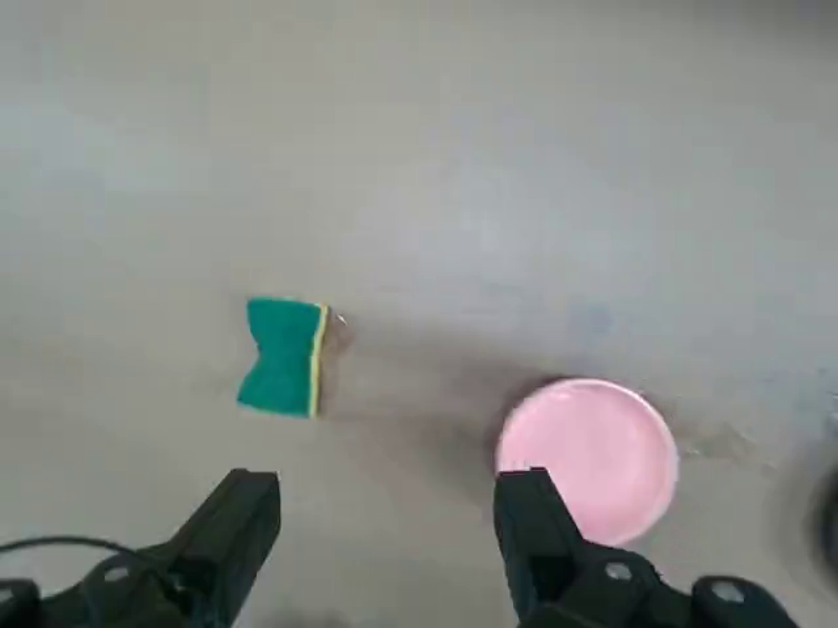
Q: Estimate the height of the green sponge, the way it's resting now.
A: It stands 1.9 cm high.
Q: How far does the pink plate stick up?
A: I'd say 5.6 cm.
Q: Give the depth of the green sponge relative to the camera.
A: 45.5 cm or so.
